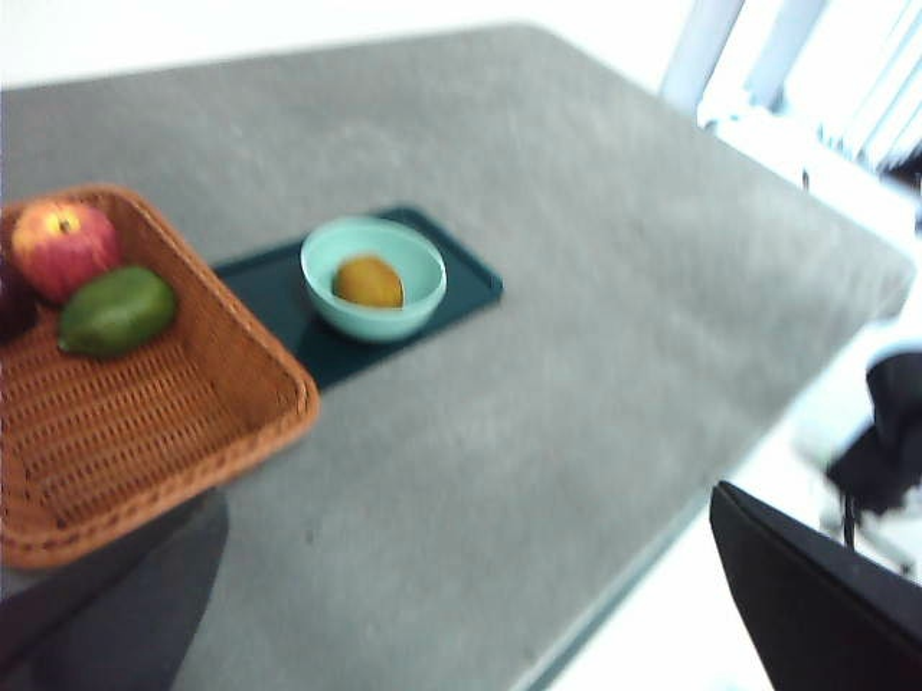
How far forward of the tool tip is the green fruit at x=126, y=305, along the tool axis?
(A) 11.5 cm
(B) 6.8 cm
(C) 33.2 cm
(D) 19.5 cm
C
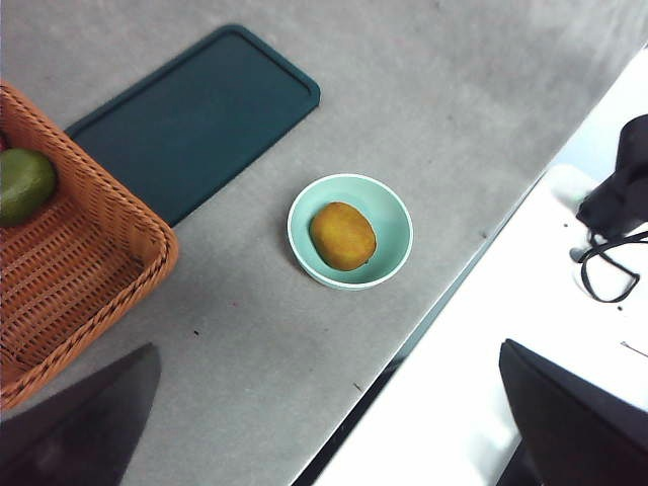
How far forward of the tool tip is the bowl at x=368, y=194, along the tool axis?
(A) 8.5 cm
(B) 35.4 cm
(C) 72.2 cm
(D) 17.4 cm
B
